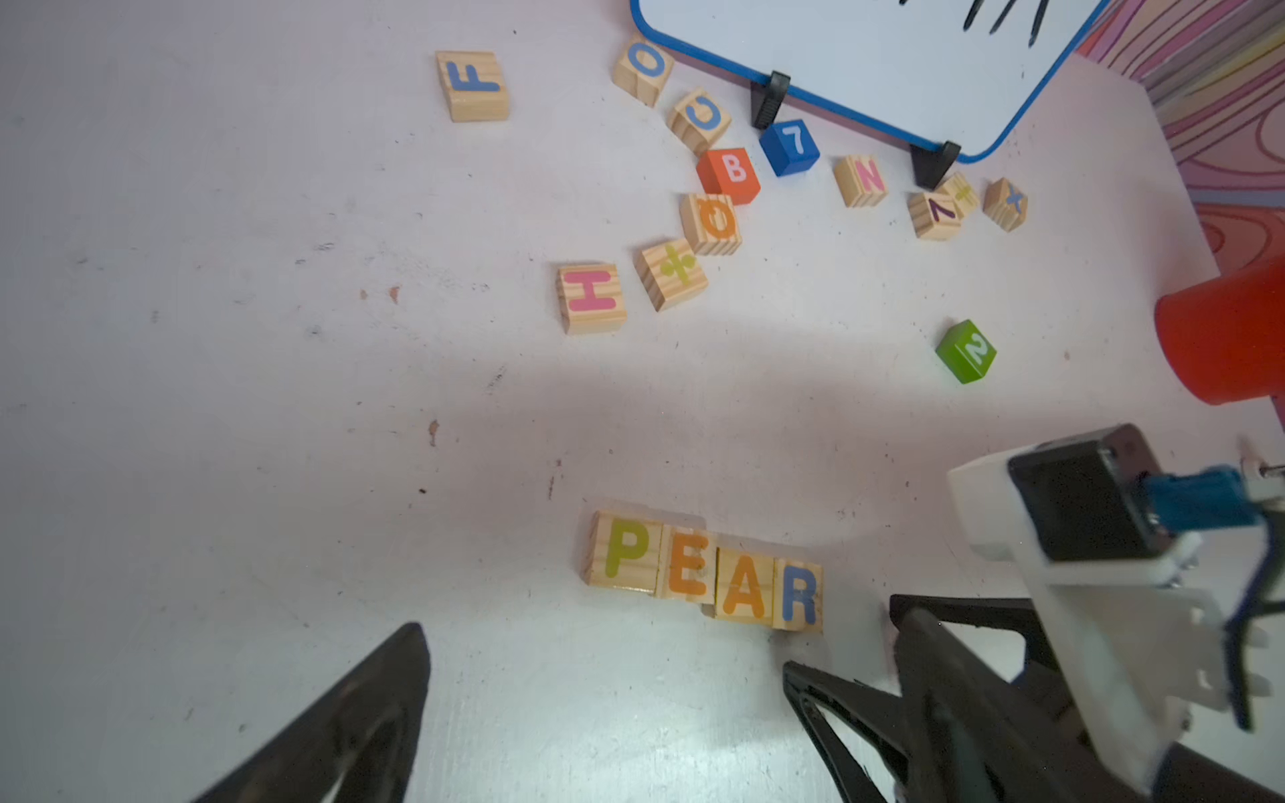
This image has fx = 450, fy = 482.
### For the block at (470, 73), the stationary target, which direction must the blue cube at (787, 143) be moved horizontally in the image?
Left.

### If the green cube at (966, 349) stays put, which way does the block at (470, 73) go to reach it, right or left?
Right.

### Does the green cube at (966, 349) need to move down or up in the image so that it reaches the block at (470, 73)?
Up.

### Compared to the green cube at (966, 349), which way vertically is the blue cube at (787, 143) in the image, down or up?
Up.

